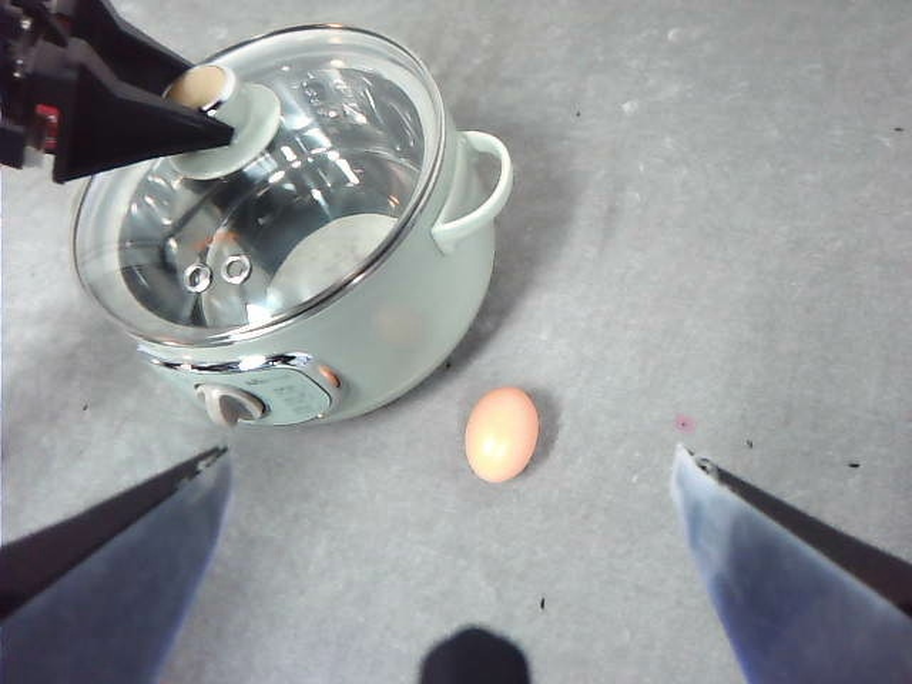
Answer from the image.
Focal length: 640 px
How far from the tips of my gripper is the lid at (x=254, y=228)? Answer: 38.7 cm
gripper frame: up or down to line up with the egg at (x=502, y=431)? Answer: Down
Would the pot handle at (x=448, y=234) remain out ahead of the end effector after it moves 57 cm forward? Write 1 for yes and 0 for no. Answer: 0
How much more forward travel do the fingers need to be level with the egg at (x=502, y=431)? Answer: 21.3 cm
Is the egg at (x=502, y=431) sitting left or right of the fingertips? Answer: Right
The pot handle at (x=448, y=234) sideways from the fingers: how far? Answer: Left: 1.0 cm
